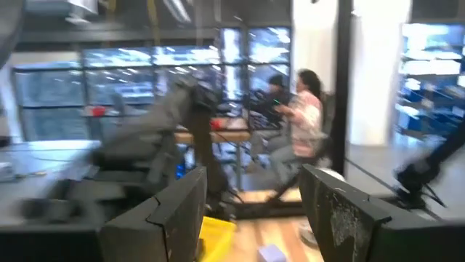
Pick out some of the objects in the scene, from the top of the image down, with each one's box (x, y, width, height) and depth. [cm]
1. metal shelving rack: [396, 56, 69, 85], 374.6 cm
2. red object: [92, 106, 13, 10], 437.8 cm
3. wooden desk: [176, 118, 75, 26], 209.2 cm
4. wooden desk: [225, 189, 98, 73], 61.6 cm
5. yellow plastic bin: [200, 217, 36, 45], 59.1 cm

